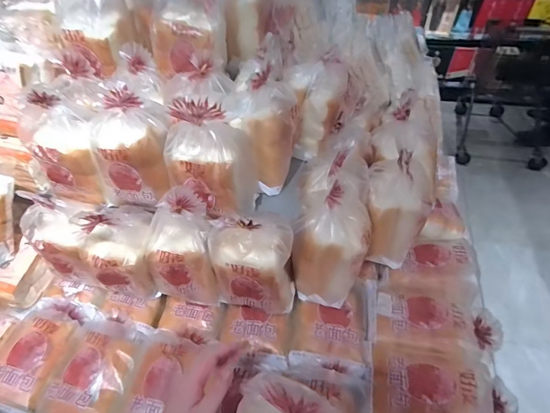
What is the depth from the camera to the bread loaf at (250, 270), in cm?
63.1
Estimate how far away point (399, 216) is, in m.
0.661
